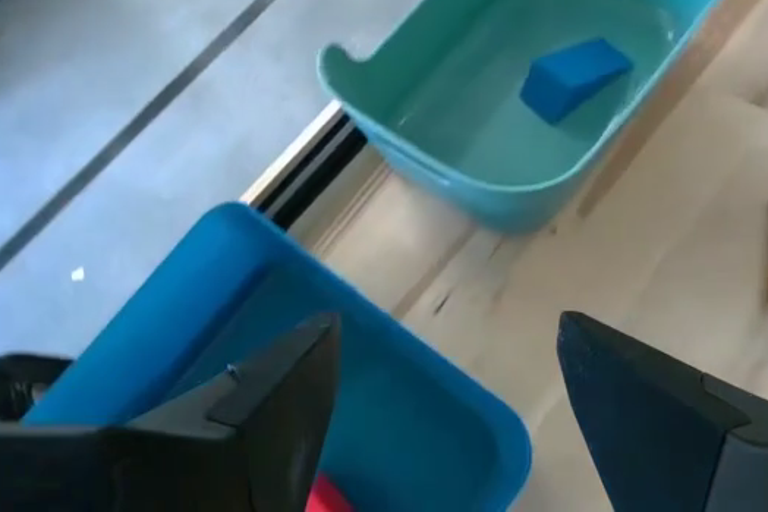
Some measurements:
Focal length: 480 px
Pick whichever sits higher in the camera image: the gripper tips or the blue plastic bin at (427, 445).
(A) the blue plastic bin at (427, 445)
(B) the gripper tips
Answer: (B) the gripper tips
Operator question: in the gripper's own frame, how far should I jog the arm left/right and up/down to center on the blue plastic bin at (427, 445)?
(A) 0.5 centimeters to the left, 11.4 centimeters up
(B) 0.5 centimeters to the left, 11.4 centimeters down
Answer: (B) 0.5 centimeters to the left, 11.4 centimeters down
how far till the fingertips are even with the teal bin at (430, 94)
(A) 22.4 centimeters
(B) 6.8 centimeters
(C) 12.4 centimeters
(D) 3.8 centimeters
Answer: (A) 22.4 centimeters
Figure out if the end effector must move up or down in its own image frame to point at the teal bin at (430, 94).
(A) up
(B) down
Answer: (A) up
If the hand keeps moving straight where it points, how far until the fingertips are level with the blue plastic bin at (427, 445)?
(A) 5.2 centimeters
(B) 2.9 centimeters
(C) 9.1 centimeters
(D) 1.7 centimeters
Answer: (C) 9.1 centimeters
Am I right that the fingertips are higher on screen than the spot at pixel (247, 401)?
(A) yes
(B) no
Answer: (A) yes
